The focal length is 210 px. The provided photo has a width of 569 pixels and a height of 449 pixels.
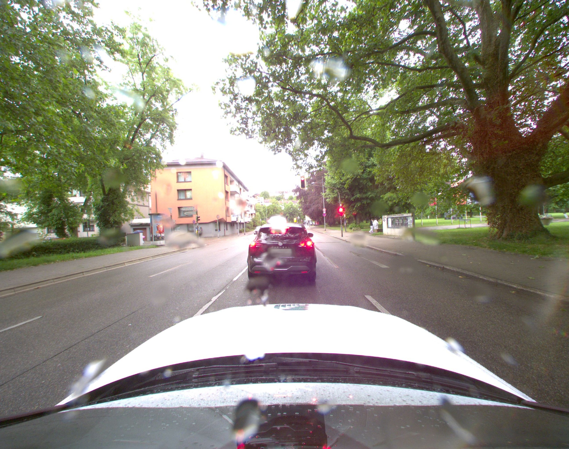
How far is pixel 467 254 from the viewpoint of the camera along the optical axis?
808cm

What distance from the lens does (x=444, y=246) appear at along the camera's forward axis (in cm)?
1033

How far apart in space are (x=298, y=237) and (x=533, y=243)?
9749mm

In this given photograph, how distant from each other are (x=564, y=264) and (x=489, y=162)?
4.75 metres

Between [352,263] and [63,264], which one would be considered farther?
[63,264]

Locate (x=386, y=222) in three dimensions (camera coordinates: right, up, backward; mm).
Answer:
(9225, 62, -20054)

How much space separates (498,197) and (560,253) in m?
3.62

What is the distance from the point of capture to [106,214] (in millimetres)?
16855

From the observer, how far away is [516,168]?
915 centimetres

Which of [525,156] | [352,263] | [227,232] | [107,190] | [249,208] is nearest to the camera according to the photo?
[352,263]

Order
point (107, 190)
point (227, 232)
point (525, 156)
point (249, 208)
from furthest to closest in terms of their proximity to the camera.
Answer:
point (249, 208) > point (227, 232) > point (107, 190) > point (525, 156)

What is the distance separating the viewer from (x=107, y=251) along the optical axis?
46.8 ft

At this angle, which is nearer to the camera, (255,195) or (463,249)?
(463,249)

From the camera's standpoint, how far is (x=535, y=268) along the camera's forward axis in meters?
5.60

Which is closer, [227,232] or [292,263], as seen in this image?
[292,263]

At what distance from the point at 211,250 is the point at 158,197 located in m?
24.8

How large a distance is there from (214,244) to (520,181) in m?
21.1

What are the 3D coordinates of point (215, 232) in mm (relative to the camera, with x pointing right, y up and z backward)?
(-11860, -1436, -34490)

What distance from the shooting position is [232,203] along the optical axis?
39589 mm

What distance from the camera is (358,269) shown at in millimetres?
7185

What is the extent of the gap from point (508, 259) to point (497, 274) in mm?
2122

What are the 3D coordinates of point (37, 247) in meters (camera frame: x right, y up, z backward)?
(-14.47, -1.39, -12.29)

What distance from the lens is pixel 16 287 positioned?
6208mm
